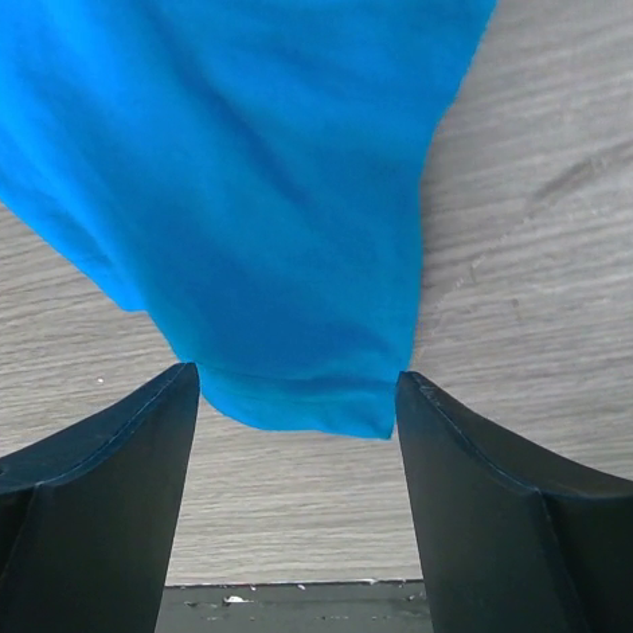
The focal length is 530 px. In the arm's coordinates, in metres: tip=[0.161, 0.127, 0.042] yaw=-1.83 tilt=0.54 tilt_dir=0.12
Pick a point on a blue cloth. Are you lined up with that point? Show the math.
Blue cloth: pixel (217, 155)
Spot straight below the gripper: (310, 353)
Error right in the image ≈ -0.029 m
Error up in the image ≈ 0.060 m
Image right, in the arm's axes = (cos(yaw), sin(yaw)) = (cos(-1.83), sin(-1.83)) = (-0.256, -0.967)
Image up, in the arm's axes = (-sin(yaw), cos(yaw)) = (0.967, -0.256)
Move = error right × image right + error up × image up = -0.029 × (-0.256, -0.967) + 0.060 × (0.967, -0.256) = (0.065, 0.013) m
Goal = tip + move = (0.161, 0.127) + (0.065, 0.013) = (0.226, 0.140) m
Length of the move = √(0.065² + 0.013²) = 0.066 m
Lined up (within 0.02 m)? 0.066 ≥ 0.02, so no
